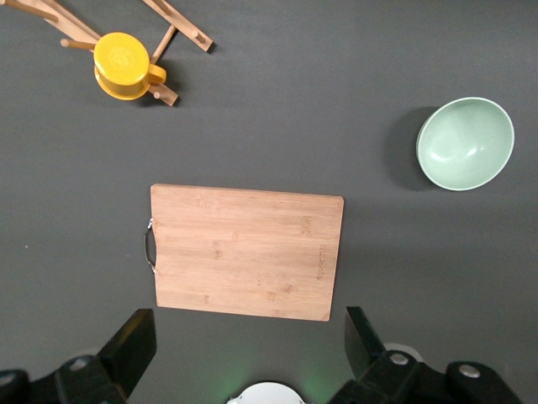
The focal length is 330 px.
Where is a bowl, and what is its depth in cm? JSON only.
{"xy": [464, 143], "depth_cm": 51.2}
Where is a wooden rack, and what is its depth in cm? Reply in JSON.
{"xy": [170, 34], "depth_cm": 49.6}
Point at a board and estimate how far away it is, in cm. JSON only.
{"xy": [245, 251], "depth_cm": 58.0}
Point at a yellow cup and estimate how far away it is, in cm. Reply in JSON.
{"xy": [123, 64], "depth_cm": 42.2}
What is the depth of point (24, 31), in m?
0.516
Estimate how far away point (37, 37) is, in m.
0.517
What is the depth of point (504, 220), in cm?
54.9
